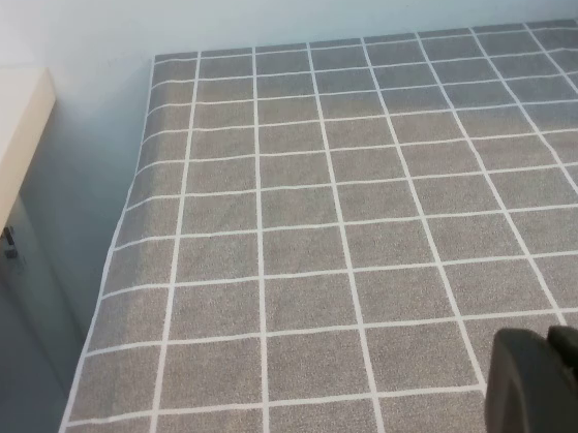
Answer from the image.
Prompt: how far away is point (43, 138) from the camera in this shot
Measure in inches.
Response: About 26.4 in.

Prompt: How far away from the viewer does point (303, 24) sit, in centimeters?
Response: About 59.8 cm.

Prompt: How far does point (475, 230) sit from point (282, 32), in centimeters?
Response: About 31.2 cm.

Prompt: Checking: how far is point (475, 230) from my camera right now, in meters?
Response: About 0.384 m.

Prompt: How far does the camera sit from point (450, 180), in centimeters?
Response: About 42.5 cm.

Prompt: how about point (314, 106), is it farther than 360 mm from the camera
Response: Yes.

